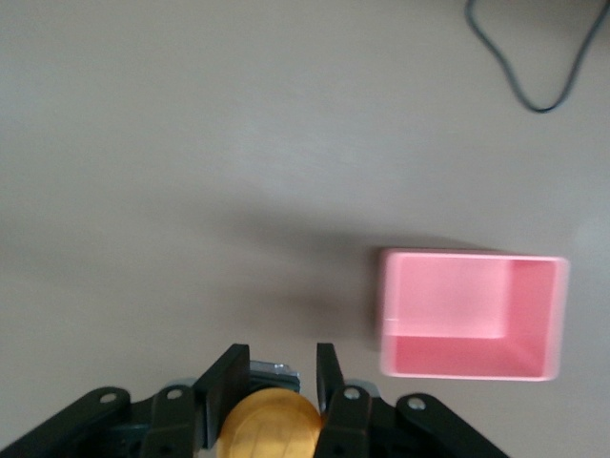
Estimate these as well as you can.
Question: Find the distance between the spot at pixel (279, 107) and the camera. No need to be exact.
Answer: 14 in.

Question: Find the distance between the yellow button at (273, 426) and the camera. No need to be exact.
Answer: 5 in.

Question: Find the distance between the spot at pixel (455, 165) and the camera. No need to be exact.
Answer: 14 in.

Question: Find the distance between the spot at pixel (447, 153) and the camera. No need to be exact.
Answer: 14 in.

